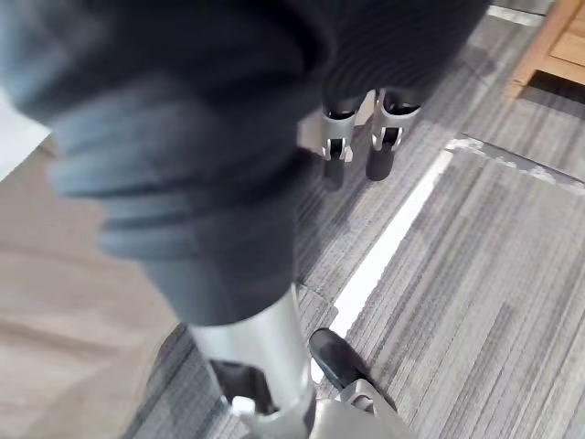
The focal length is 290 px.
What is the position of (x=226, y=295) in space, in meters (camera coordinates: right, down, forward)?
(-0.015, 0.017, 0.080)

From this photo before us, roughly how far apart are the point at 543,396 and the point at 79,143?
76.9 centimetres

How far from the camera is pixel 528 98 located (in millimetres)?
726

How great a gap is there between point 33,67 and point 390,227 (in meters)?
0.689

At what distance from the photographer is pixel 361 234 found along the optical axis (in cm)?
67.5

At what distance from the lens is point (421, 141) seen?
73.9cm

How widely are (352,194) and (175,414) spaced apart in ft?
2.090

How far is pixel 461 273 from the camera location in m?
0.618

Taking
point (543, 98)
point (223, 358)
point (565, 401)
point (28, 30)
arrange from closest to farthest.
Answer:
point (28, 30) < point (223, 358) < point (565, 401) < point (543, 98)

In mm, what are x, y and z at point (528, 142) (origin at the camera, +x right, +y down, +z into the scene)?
(601, -219, 692)

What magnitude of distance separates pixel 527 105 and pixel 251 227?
961mm

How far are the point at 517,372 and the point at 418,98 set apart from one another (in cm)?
66.8

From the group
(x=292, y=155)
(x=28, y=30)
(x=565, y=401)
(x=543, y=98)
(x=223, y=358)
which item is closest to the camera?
(x=28, y=30)

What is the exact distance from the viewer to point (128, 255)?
0.236 ft

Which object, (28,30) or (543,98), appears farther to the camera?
(543,98)

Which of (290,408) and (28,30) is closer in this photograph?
(28,30)

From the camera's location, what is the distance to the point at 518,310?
1.896 ft

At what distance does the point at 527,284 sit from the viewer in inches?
23.30

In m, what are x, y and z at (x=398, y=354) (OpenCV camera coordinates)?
(0.241, 0.242, 0.580)

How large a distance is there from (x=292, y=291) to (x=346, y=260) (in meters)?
0.572

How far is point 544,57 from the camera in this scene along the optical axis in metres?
0.707

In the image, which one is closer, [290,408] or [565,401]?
[290,408]

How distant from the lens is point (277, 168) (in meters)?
0.068
